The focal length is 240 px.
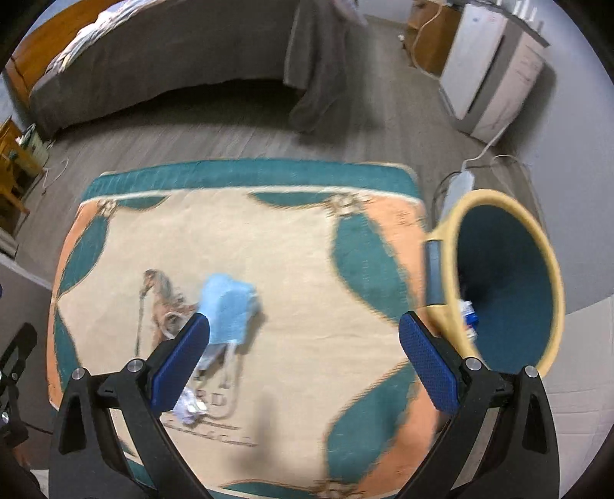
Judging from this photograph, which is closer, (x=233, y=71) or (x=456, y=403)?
(x=456, y=403)

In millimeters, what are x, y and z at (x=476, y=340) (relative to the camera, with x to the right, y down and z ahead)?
(332, 171, 342)

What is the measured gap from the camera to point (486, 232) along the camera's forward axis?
0.28m

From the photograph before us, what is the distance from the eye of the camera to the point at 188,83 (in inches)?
21.80

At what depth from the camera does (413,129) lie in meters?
0.67

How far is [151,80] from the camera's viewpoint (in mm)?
529

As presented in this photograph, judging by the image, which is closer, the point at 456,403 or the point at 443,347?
the point at 456,403

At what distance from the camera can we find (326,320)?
202 mm

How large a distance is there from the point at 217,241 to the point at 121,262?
13.4cm

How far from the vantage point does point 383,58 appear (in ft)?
3.20

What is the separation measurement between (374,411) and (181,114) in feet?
3.23

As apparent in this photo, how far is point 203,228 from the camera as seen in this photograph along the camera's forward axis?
0.783 ft

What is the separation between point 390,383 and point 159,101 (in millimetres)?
1200

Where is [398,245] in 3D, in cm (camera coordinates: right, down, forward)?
(9.6, -0.6, 22.8)

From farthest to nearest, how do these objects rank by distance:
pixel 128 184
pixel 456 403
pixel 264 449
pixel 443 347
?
pixel 128 184, pixel 264 449, pixel 443 347, pixel 456 403

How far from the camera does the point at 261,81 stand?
770 mm

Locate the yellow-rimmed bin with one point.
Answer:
(510, 284)

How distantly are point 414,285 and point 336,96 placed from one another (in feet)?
2.24
